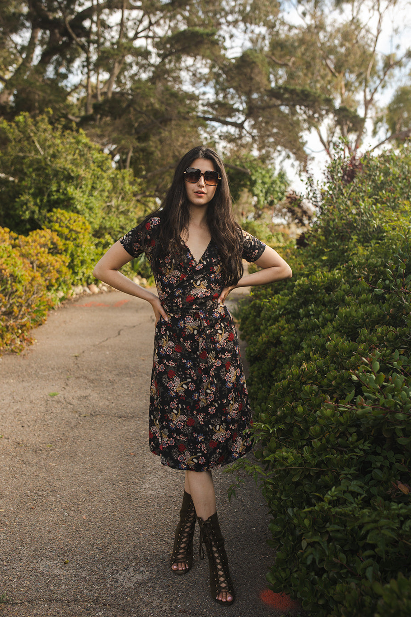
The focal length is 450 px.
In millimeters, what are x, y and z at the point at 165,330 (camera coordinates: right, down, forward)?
(-194, 109, 2222)

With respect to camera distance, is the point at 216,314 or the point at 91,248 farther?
the point at 91,248

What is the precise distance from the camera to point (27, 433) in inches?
144

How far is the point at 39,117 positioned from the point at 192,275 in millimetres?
9415

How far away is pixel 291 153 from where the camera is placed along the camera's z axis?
17.4 m

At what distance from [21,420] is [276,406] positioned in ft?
8.10

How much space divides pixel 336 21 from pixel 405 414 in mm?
23907

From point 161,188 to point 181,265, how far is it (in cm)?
1465

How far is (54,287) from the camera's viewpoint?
26.1 feet

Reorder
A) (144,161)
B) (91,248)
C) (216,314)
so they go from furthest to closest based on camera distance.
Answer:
(144,161), (91,248), (216,314)

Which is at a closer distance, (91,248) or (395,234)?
(395,234)

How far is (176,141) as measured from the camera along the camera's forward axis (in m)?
14.1

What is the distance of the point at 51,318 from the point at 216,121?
12123 mm

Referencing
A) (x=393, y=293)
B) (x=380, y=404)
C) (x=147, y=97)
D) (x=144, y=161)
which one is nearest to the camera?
(x=380, y=404)

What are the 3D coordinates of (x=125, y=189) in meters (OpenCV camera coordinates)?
(-2.06, -3.06, 11.65)

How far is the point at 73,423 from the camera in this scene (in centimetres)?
388

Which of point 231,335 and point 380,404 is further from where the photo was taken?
point 231,335

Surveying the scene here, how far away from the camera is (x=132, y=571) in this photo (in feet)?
7.34

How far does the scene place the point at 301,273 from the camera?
4.45 metres

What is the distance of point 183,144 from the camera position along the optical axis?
14.1 meters

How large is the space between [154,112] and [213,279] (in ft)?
43.2

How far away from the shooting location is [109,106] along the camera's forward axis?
44.9 ft

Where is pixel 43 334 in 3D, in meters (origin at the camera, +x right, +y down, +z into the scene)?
(-2.30, 0.38, 6.46)
